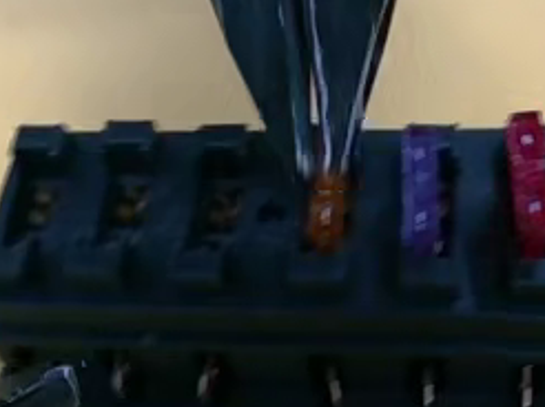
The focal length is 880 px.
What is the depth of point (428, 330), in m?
0.12
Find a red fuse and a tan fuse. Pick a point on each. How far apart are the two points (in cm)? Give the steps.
Red fuse: pixel (535, 186), depth ≈ 11.8 cm
Tan fuse: pixel (331, 209), depth ≈ 12.1 cm
Offset across the image ≈ 2.8 cm
Depth offset = 12.1 − 11.8 = 0.3 cm
Straight-line distance = √(offset across the image² + depth offset²) = √(2.8² + 0.3²) = 2.8 cm
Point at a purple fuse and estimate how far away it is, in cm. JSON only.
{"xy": [430, 178], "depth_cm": 12.5}
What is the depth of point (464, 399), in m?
0.13
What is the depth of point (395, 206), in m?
0.13
